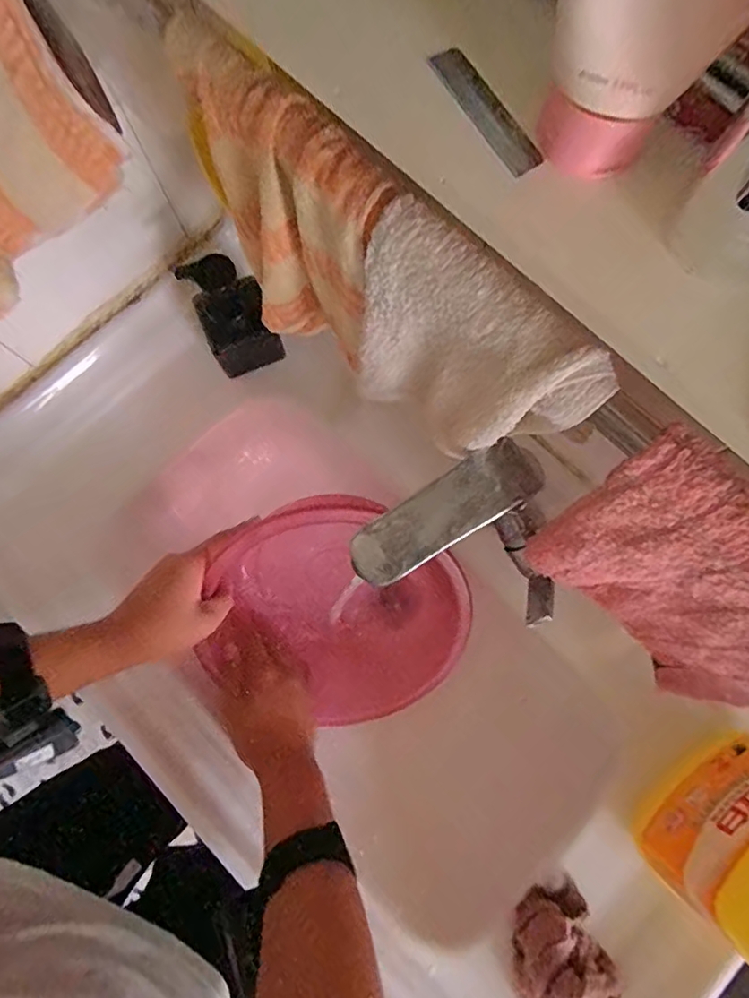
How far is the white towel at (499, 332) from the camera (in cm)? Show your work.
Opposite edges: (373, 228), (596, 411)
Real size: about 16.4 cm
Size in the image = sqrt((596 - 373)^2 + (411 - 228)^2) = 288 px
Focal length: about 560 px
Distance from the camera = focal length * real size / size in the image = 560 * 16.4 / 288 = 31.9 cm
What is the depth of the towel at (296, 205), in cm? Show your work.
Opposite edges: (210, 13), (354, 367)
Real size: about 24.2 cm
Size in the image = sqrt((354 - 210)^2 + (367 - 13)^2) = 382 px
Distance from the camera = focal length * real size / size in the image = 560 * 24.2 / 382 = 35.5 cm
